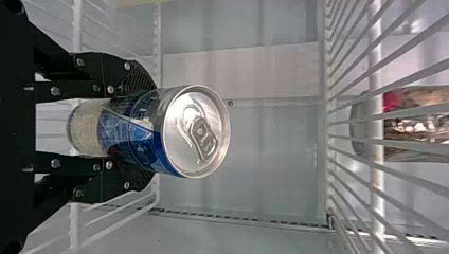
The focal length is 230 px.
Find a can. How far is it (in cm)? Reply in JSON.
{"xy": [161, 128], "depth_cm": 11.6}
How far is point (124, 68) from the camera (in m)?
0.146
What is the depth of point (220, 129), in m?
0.144
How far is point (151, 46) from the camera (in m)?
0.421
